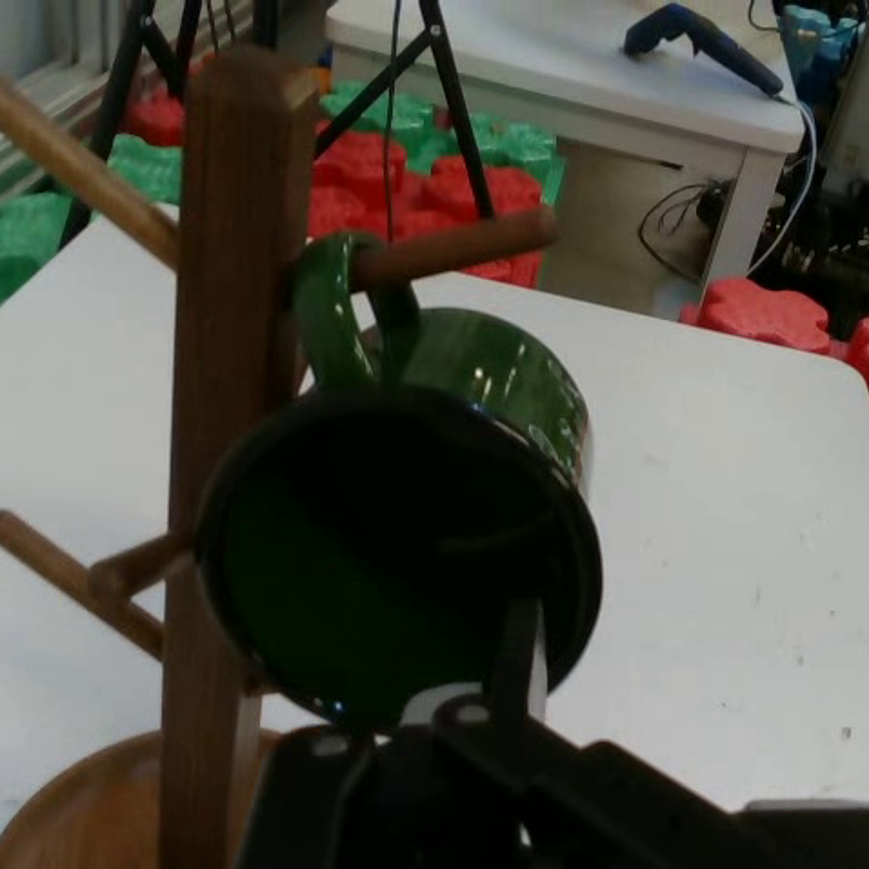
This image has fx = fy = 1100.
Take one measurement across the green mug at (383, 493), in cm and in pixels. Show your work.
Physical span ≈ 8.0 cm
Endpoints: (246, 439), (601, 579)
Span in the image = √((601 − 246)² + (579 − 439)²) = 382 px
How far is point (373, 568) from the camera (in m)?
0.30
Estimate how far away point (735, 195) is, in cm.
140.6
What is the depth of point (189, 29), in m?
1.13
